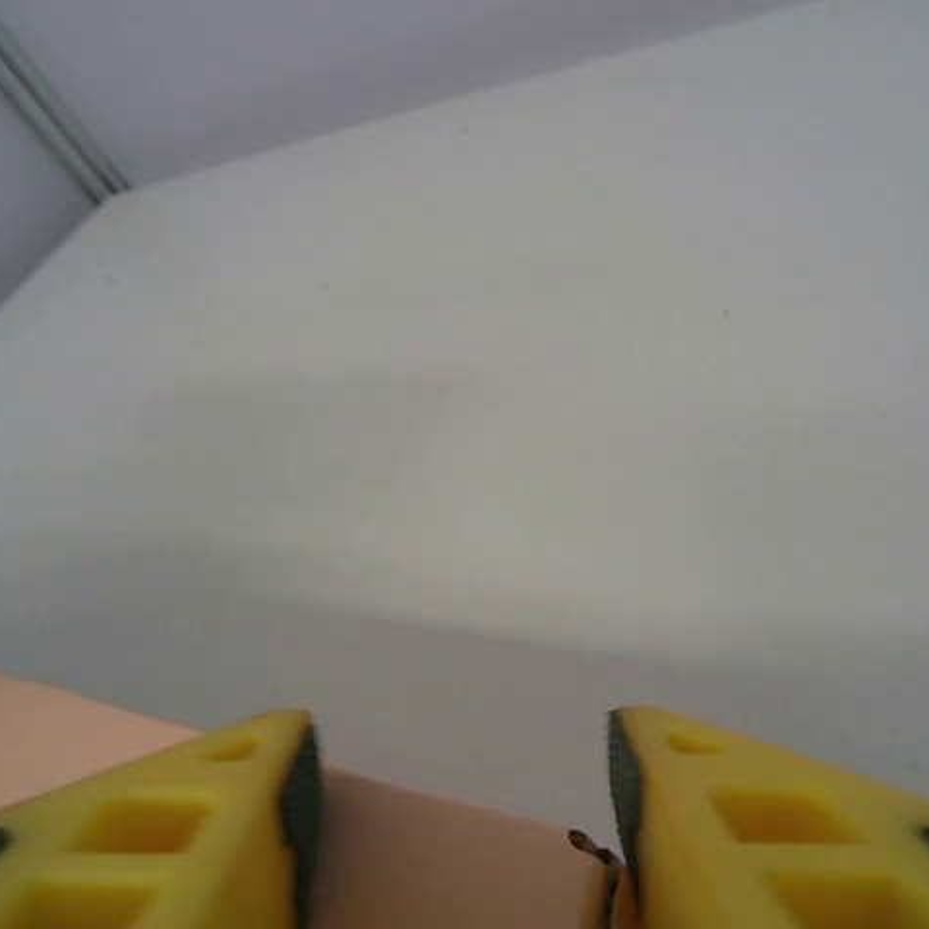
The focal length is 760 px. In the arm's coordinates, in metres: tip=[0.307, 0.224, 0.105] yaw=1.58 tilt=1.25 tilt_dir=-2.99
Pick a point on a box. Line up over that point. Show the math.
Box: at (436, 860)
Going straight down, the gripper lands at: (643, 921)
Offset right in the picture ≈ -0.004 m
Offset up in the picture ≈ -0.012 m (measured in the arm's xy plane; from this camera angle, the point appears above the landing spot)
Picture right, in the arm's axes = (cos(yaw), sin(yaw)) = (cos(1.58), sin(1.58)) = (-0.009, 1.000)
Picture up, in the arm's axes = (-sin(yaw), cos(yaw)) = (-1.000, -0.009)
Move = offset right × picture right + offset up × picture up = -0.004 × (-0.009, 1.000) + (-0.012) × (-1.000, -0.009) = (0.012, -0.004) m
New position = tip + move = (0.307, 0.224) + (0.012, -0.004) = (0.319, 0.220) m
Distance to move = √(0.012² + (-0.004)²) = 0.013 m
Lined up before moving (within 0.02 m)? 0.013 < 0.02, so yes
